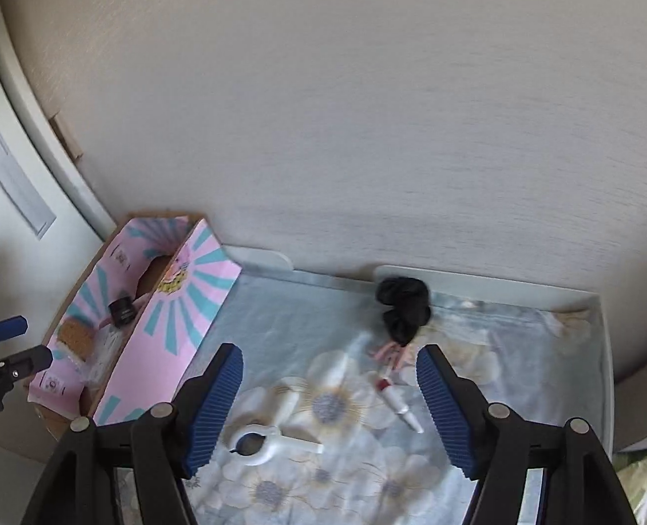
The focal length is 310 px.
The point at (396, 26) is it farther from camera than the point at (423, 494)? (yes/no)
no
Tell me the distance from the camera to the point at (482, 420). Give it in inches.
2.6
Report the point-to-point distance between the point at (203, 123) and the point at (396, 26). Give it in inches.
7.2
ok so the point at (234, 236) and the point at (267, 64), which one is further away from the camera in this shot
point at (234, 236)
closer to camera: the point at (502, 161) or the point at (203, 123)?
point at (502, 161)
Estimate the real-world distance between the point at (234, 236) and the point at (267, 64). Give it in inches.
8.4
